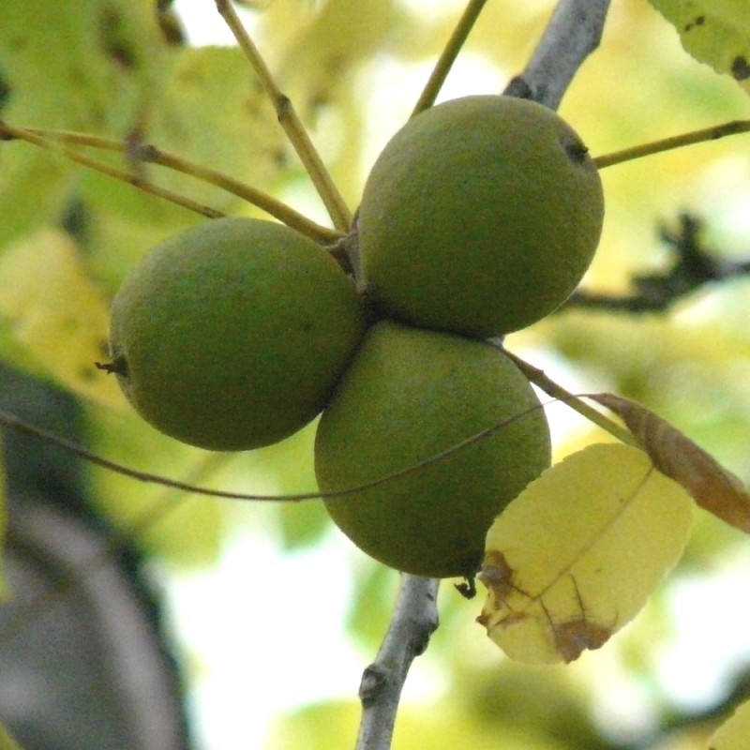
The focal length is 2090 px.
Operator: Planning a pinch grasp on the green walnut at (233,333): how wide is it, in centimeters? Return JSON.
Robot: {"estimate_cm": 4.6}
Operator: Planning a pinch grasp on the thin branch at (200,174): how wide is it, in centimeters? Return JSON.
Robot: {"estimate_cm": 0.3}
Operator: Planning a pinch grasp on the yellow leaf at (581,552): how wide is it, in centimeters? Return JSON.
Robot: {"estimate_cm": 3.2}
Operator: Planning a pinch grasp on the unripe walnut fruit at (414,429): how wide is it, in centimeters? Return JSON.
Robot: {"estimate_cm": 4.8}
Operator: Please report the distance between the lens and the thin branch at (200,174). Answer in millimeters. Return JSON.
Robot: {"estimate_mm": 453}
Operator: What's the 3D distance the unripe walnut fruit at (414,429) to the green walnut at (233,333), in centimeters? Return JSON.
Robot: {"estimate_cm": 4.2}
